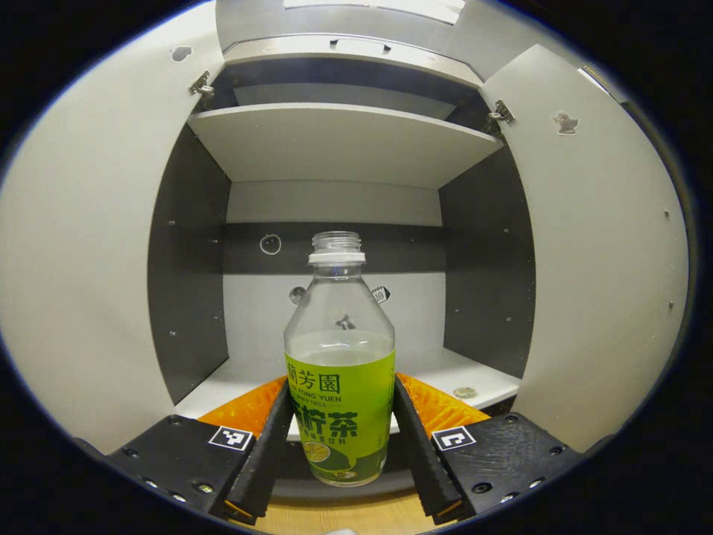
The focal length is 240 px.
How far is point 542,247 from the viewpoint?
24.1 centimetres

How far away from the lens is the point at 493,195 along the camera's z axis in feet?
1.113

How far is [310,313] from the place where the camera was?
104mm

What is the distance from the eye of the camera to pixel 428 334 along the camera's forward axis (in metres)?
0.498

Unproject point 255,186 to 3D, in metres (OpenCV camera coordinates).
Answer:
(-0.208, -0.191, 0.435)

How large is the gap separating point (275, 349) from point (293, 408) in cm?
36.2

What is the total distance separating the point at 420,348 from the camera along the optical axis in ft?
1.619

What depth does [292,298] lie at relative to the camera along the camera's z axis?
17.37 inches

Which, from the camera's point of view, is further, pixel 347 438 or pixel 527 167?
pixel 527 167

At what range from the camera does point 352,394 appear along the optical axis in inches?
3.54

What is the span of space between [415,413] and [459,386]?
285 millimetres

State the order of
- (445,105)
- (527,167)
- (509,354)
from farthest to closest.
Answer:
(445,105) → (509,354) → (527,167)

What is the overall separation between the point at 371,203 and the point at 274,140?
250 mm

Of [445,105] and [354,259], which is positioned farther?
[445,105]

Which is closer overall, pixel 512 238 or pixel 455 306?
pixel 512 238

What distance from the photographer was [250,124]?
0.251 m

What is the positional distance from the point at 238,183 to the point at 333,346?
47.4 cm

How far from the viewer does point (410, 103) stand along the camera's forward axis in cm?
37.3

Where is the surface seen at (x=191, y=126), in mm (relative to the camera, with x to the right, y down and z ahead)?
(-225, -226, 214)

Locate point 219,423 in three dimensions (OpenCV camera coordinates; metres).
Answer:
(-0.060, 0.079, 0.071)

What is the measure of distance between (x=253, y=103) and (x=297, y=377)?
0.535 m

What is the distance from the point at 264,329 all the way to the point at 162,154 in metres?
0.385

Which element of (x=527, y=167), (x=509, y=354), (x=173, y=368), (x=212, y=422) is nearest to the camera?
(x=212, y=422)
